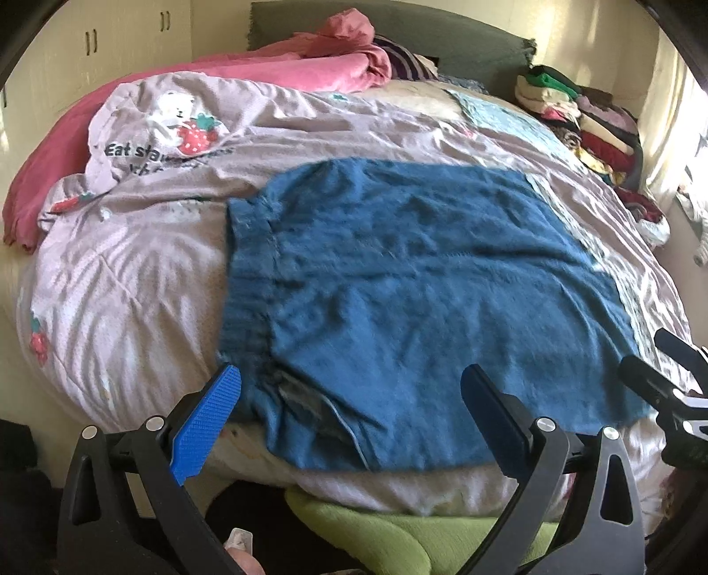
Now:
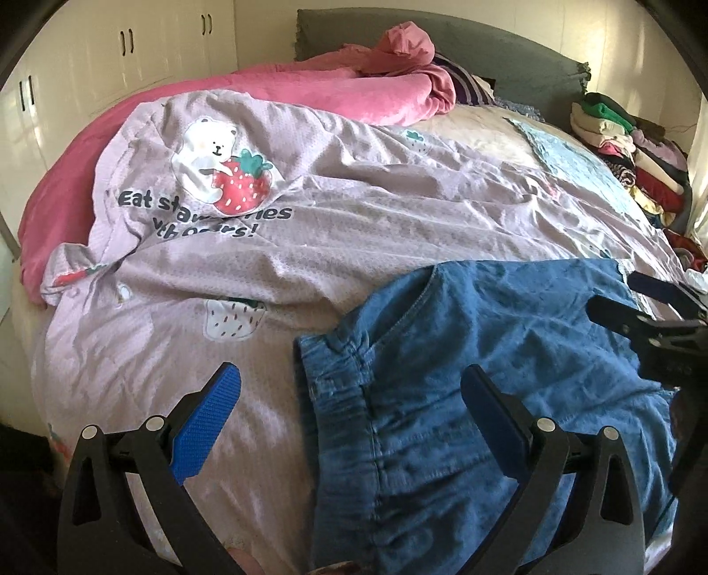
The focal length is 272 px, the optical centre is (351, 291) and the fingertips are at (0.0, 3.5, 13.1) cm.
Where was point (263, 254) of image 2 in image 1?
[211, 168]
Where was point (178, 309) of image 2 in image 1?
[148, 212]
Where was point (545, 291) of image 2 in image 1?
[433, 177]
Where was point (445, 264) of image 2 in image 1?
[339, 159]
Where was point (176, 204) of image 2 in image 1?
[148, 151]
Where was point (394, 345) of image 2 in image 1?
[294, 200]
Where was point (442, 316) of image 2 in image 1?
[331, 182]
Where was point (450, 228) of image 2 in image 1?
[352, 146]
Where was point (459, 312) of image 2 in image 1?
[345, 180]
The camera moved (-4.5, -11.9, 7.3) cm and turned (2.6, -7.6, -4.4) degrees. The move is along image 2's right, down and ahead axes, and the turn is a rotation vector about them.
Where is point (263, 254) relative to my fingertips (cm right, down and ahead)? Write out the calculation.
Same point in image 1: (211, 168)
Lens distortion: too large to triangulate
Estimated depth: about 23.7 cm
Right of the camera: about -7.9 cm
Down from the camera: about -3.4 cm
Offset = (right, down, depth) - fingertips = (-7.9, -3.4, 23.7) - (0.0, 3.5, 13.1) = (-7.9, -6.9, 10.6) cm
Between the fingers? no
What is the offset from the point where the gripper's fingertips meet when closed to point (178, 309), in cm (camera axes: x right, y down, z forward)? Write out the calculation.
Same point in image 1: (148, 212)
Lens distortion: too large to triangulate
Estimated depth: about 21.5 cm
Right of the camera: about -15.9 cm
Down from the camera: about 1.7 cm
Offset = (right, down, depth) - fingertips = (-15.9, 1.7, 21.5) - (0.0, 3.5, 13.1) = (-15.9, -1.8, 8.4) cm
Between the fingers? no
